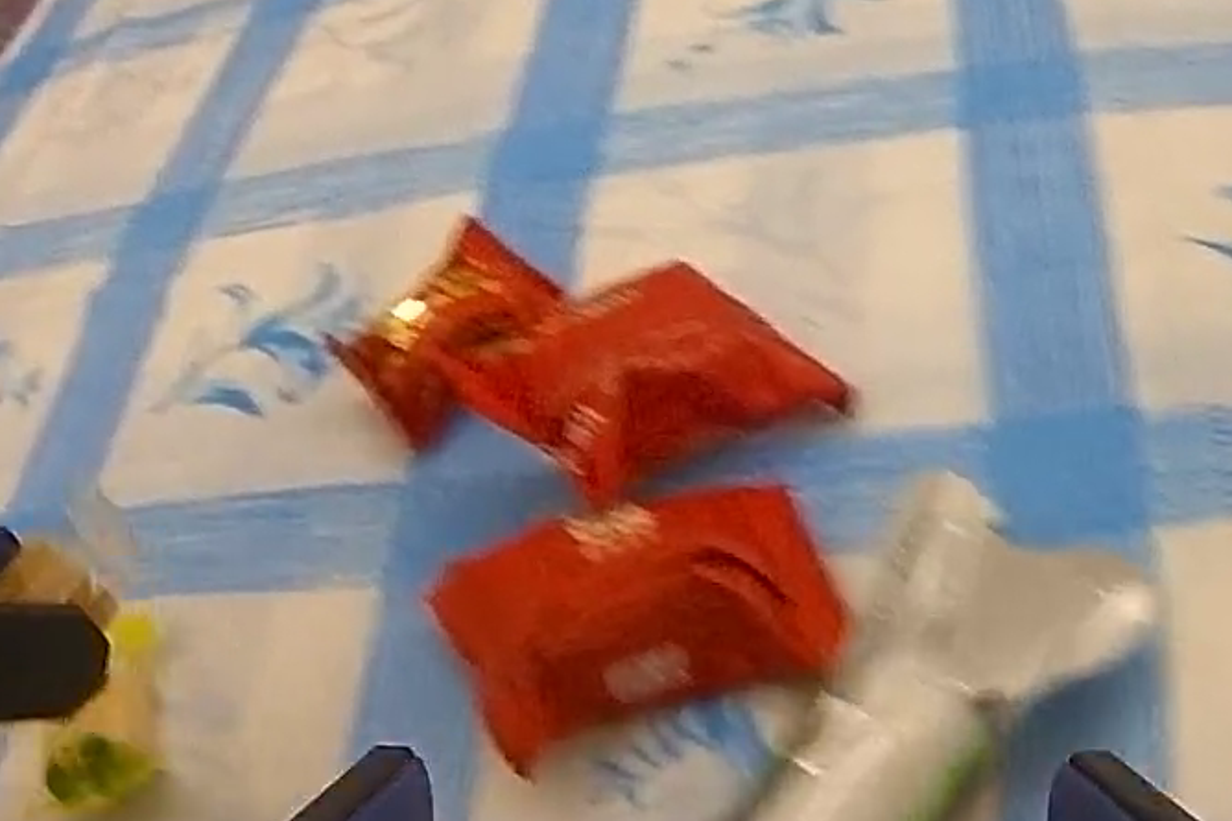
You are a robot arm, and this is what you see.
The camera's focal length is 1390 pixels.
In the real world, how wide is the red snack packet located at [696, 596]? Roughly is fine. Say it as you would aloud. thirty-four millimetres
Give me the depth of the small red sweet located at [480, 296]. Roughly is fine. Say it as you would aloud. two hundred eighty-nine millimetres
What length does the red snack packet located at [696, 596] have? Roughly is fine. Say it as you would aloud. sixty-four millimetres
